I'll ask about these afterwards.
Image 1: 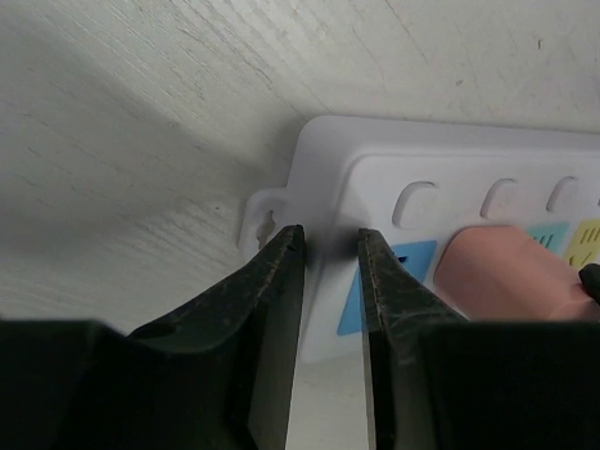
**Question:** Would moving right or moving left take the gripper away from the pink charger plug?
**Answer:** left

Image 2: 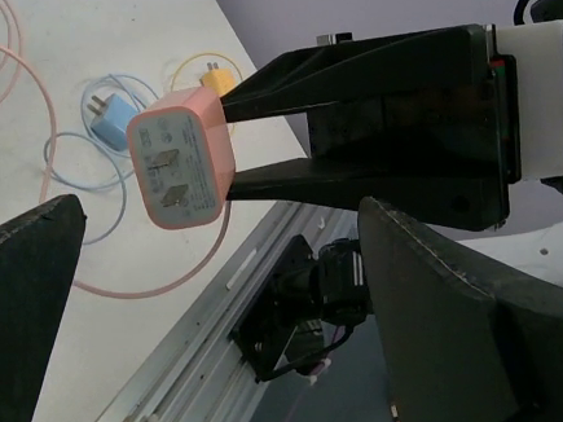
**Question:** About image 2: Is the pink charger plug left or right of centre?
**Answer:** left

